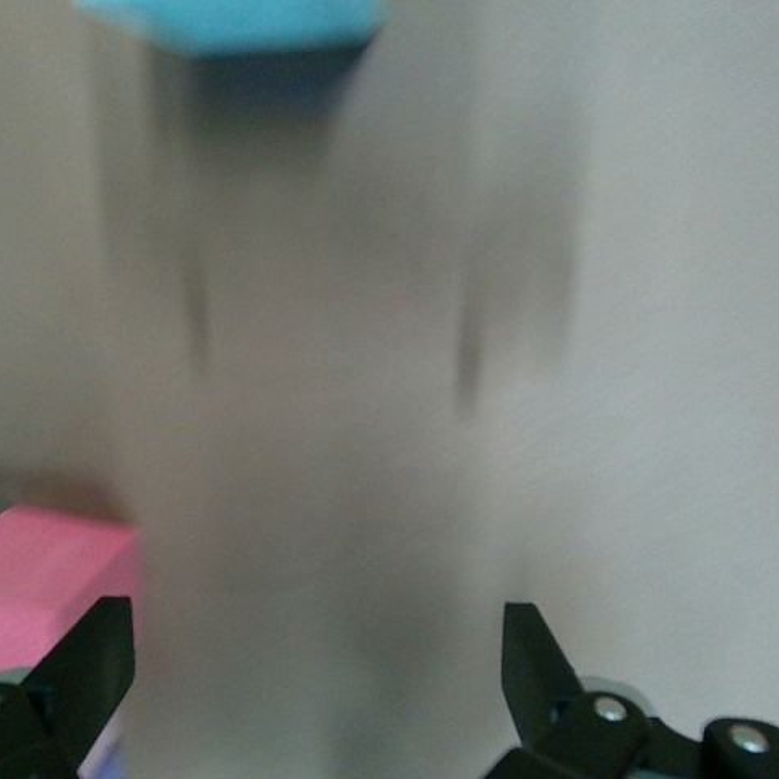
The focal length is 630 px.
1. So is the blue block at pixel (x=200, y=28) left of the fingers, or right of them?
left
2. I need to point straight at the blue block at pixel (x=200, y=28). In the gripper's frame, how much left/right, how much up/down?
left 0.035 meters, up 0.166 meters
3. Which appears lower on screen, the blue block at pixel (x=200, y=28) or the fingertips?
the fingertips
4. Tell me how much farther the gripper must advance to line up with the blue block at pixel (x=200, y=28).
about 0.029 meters
